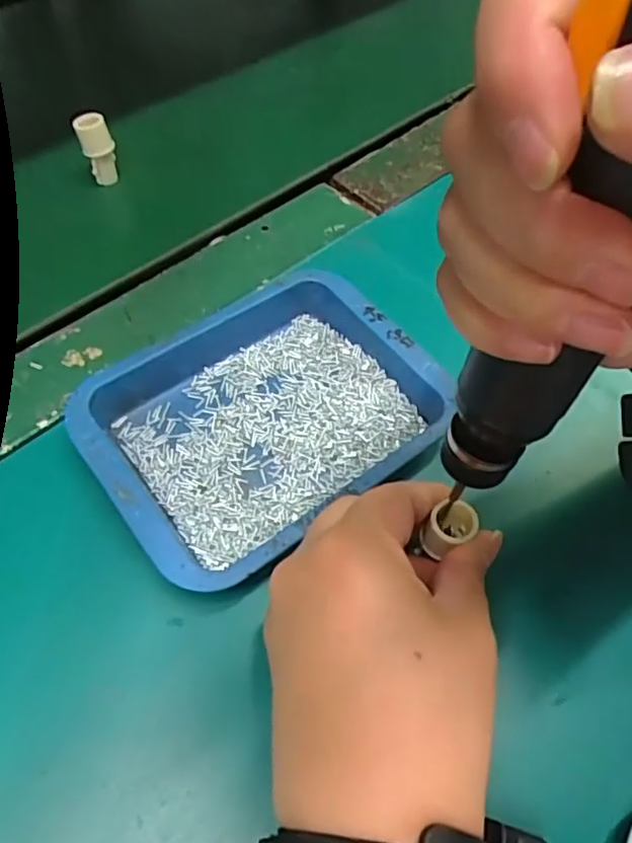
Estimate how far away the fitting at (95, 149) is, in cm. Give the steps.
Edges: (84, 113), (114, 184)
True size ≈ 5.0 cm
Apparent size = √((114 − 84)² + (184 − 113)²) = 77 px
Focal length ≈ 610 px
Depth = focal length × true size / apparent size = 610 × 5.0 / 77 = 39.6 cm
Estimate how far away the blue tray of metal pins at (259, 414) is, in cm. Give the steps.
Edges: (119, 514), (399, 328)
True size ≈ 16.0 cm
Apparent size = √((399 − 119)² + (514 − 328)²) = 336 px
Depth = focal length × true size / apparent size = 610 × 16.0 / 336 = 29.0 cm
